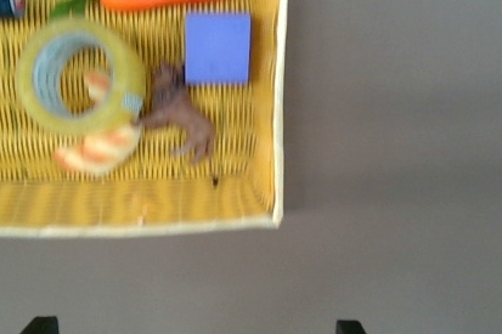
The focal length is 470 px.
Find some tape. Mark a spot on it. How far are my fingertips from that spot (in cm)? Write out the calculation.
Where the fingertips would meet: at (201, 330), depth ≈ 16.4 cm
Tape: at (63, 37), depth ≈ 44.3 cm
Forward = object depth - fingertip depth = 44.3 - 16.4 = 27.9 cm
Right of the fingertips ≈ -14.9 cm
Down from the fingertips ≈ -17.6 cm
Straight-line distance = √(forward² + right² + down²) = √(27.9² + (-14.9)² + (-17.6)²) = 36.2 cm
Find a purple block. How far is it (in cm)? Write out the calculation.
Location: (218, 37)
Opposite edges: (217, 13), (217, 83)
Apparent span = 83 - 13 = 70 px
True span ≈ 6.3 cm
Distance from the camera = focal length · true span / apparent span = 470 · 6.3 / 70 = 42.3 cm
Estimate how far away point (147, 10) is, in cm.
46.0
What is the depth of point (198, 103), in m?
0.509
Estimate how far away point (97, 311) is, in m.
0.594
